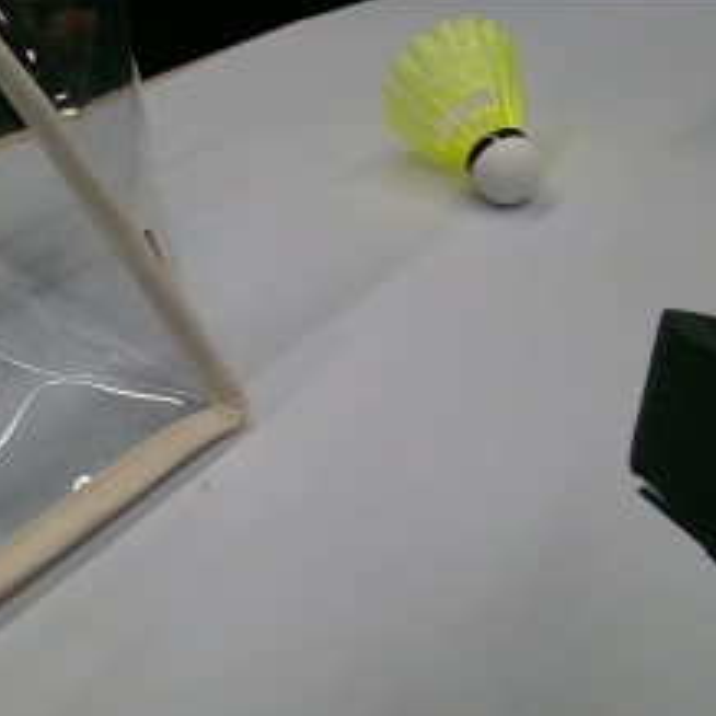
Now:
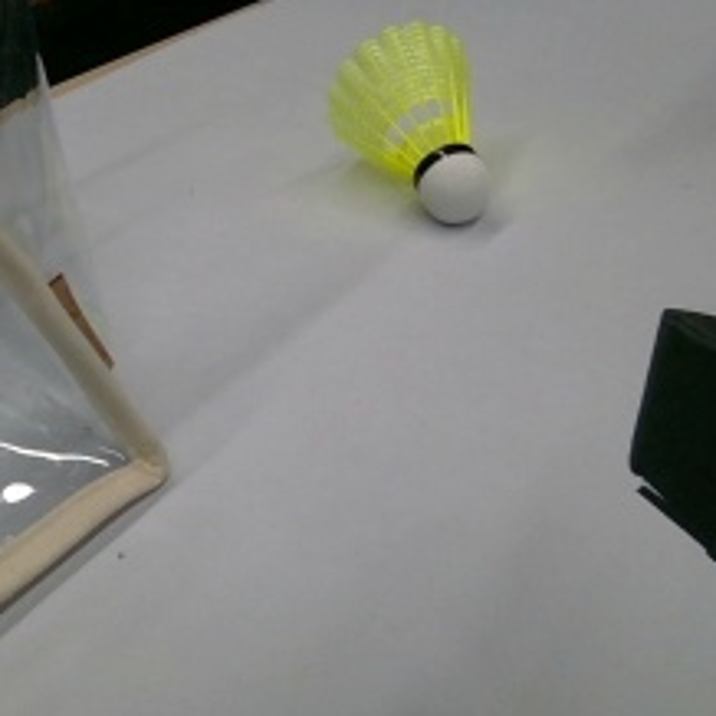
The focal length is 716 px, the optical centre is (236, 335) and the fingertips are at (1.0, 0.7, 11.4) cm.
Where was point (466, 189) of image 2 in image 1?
[518, 170]
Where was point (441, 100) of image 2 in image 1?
[493, 88]
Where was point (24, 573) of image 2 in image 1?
[118, 497]
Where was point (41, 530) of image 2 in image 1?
[132, 461]
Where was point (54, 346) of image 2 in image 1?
[146, 293]
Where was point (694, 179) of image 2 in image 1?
out of view
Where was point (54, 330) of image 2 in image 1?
[148, 274]
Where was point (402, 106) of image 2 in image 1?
[455, 95]
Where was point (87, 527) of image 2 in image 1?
[174, 460]
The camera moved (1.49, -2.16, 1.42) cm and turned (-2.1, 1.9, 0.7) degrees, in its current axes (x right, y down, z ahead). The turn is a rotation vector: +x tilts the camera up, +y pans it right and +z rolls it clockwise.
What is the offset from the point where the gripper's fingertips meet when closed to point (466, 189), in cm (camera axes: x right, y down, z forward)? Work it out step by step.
Same point in image 1: (518, 170)
Lens distortion: small
Corrected for the turn = (518, 170) rotated by (2.1, -1.9, -0.7) degrees = (491, 141)
Parallax in y = 141 - 189 = -48 px
Pixels from centre = 141 - 335 = -194 px
Depth = (focal length × move down - pixels from centre × move ahead) / parallax = (716 × (-2.16) - (-194) × 1.42) / (-48) = (-1546.56 - (-275.48)) / (-48) = -1271.08 / (-48) = 26.5 cm
Right of the camera = (x - centre x) × depth / focal length = (466 - 236) × 26.5 / 716 = 8.5 cm
Down from the camera = (y - centre y) × depth / focal length = (189 - 335) × 26.5 / 716 = -5.4 cm
From the fingertips = (right, down, depth) - fingertips = (8.5, -5.4, 26.5) - (1.0, 0.7, 11.4) = (7.5, -6.1, 15.1) cm
Between the fingers? no
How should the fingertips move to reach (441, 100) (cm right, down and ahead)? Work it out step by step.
Same point in image 1: (493, 88)
Lens distortion: small
Corrected for the turn = (493, 88) rotated by (2.1, -1.9, -0.7) degrees = (467, 58)
Parallax in y = 58 - 100 = -42 px
Pixels from centre = 58 - 335 = -277 px
Depth = (focal length × move down - pixels from centre × move ahead) / parallax = (716 × (-2.16) - (-277) × 1.42) / (-42) = (-1546.56 - (-393.34)) / (-42) = -1153.22 / (-42) = 27.5 cm
Right of the camera = (x - centre x) × depth / focal length = (441 - 236) × 27.5 / 716 = 7.9 cm
Down from the camera = (y - centre y) × depth / focal length = (100 - 335) × 27.5 / 716 = -9.0 cm
From the fingertips = (right, down, depth) - fingertips = (7.9, -9.0, 27.5) - (1.0, 0.7, 11.4) = (6.9, -9.7, 16.1) cm
Between the fingers? no
